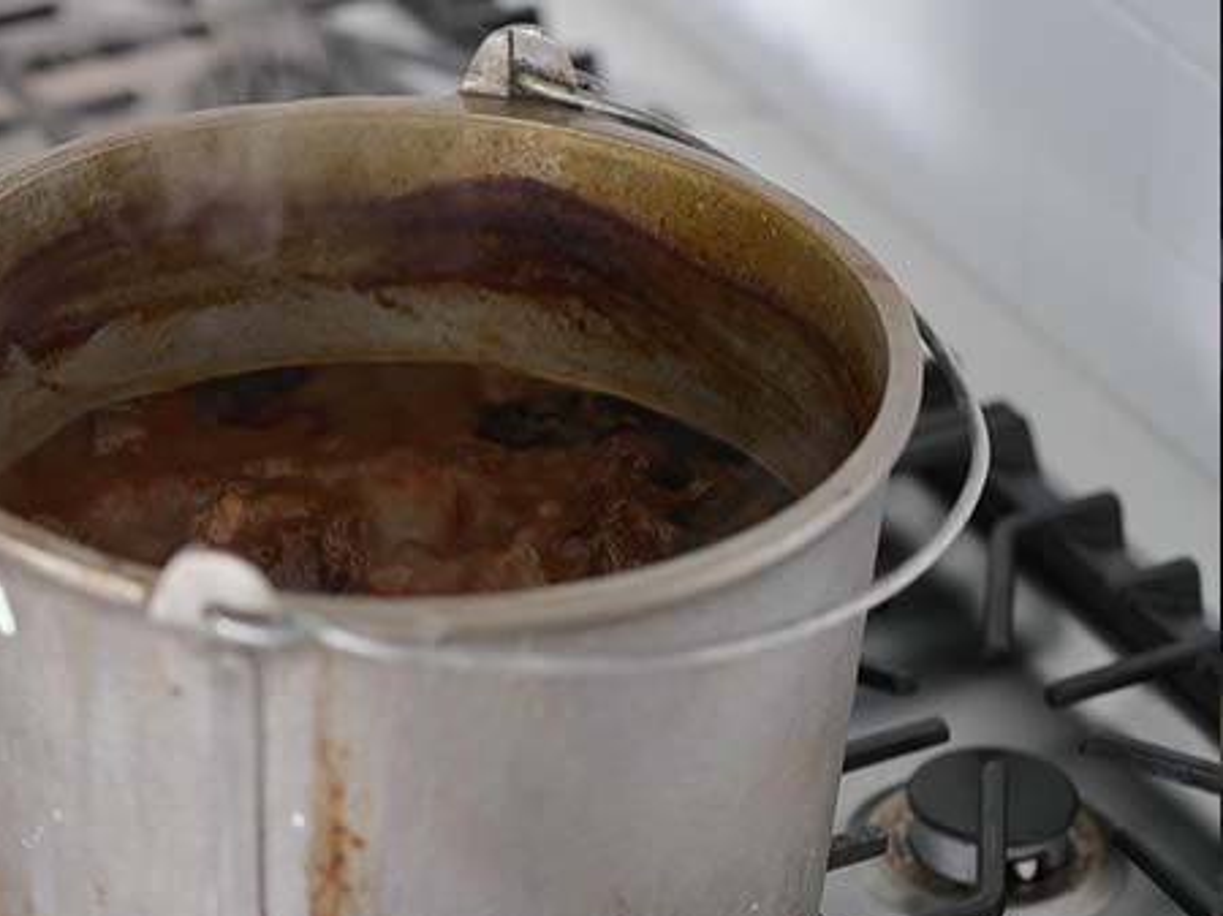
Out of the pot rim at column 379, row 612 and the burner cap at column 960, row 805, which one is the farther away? burner cap
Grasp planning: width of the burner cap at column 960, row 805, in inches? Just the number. 2.2
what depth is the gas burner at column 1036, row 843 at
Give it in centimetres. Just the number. 146.9
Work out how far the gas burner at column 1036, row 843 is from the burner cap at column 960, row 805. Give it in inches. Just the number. 1.2
